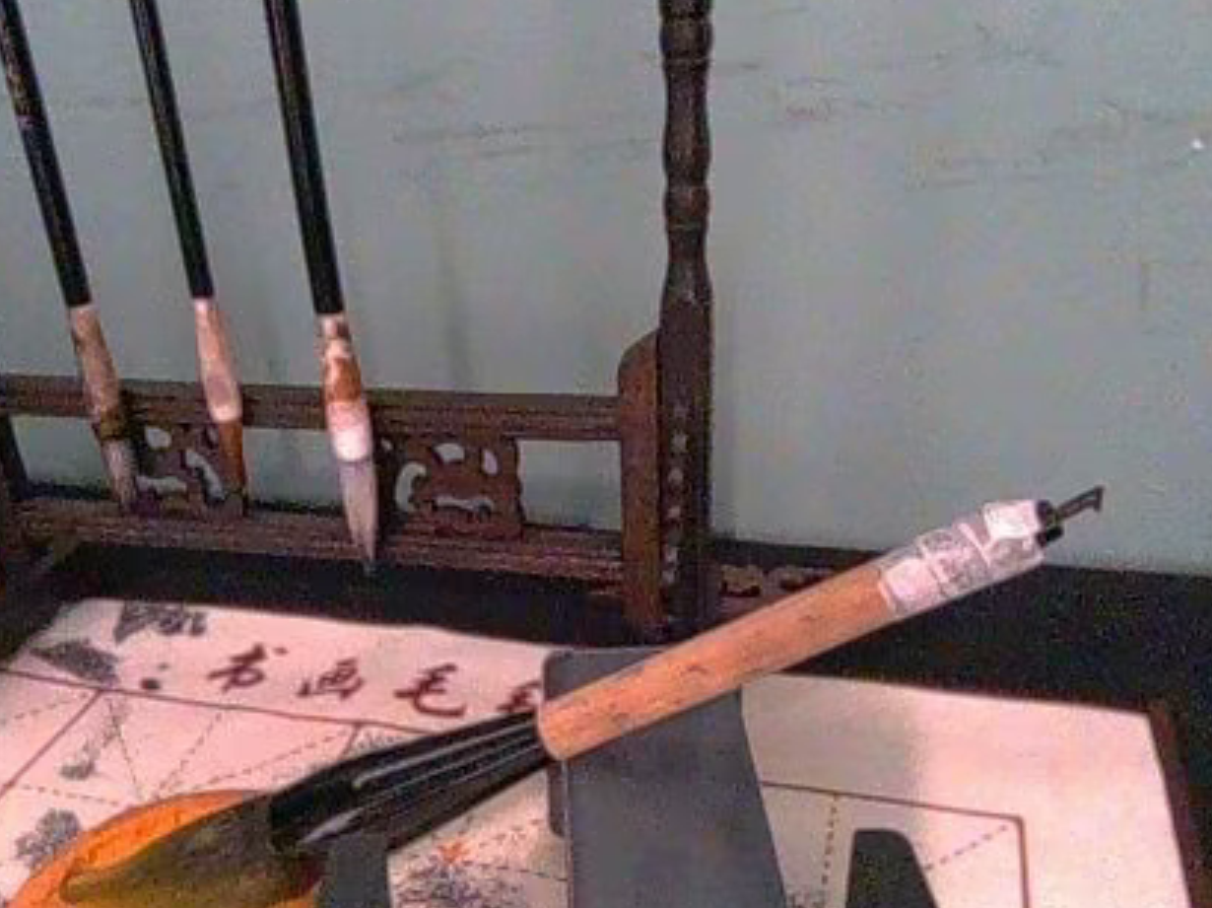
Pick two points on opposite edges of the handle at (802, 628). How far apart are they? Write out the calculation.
Actual size ~ 12.3 cm
Opposite edges: (542, 744), (1069, 510)
Apparent size = sqrt((1069 - 542)**2 + (744 - 510)**2) = 577 px
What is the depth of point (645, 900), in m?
0.233
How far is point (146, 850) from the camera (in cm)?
31.2
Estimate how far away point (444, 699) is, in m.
0.389
